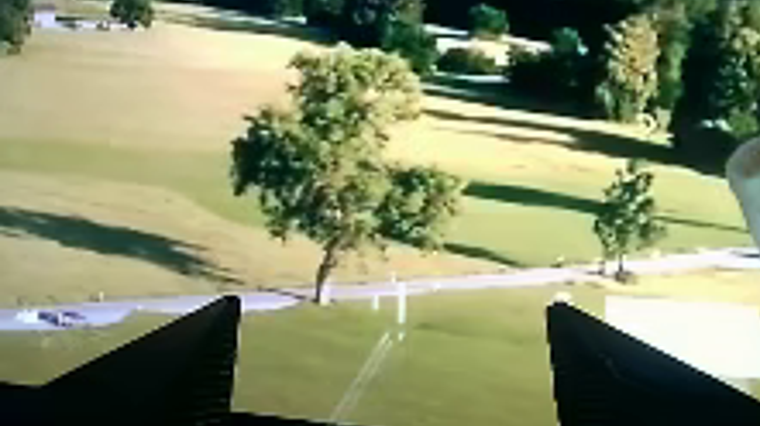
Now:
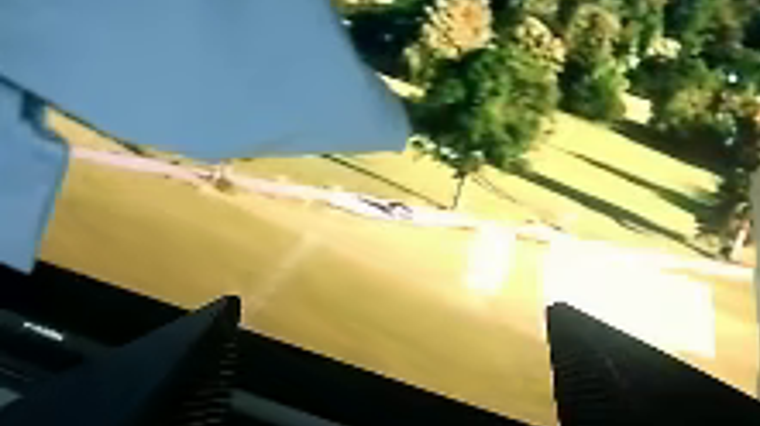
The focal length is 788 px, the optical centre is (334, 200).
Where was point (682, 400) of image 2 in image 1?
on the gripper
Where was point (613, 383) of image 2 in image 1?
on the gripper
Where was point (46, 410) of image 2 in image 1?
on the gripper
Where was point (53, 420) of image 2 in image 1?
on the gripper
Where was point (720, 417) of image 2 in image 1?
on the gripper
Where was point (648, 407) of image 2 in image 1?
on the gripper
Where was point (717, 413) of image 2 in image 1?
on the gripper
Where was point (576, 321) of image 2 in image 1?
on the gripper
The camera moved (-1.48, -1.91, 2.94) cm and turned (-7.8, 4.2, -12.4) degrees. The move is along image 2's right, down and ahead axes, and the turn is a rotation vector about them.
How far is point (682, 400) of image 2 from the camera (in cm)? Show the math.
Same point in image 1: it moves with the camera, so can't triangulate
Estimated depth: about 11.3 cm
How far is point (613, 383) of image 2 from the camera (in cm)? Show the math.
Same point in image 1: it moves with the camera, so can't triangulate
Estimated depth: about 13.0 cm
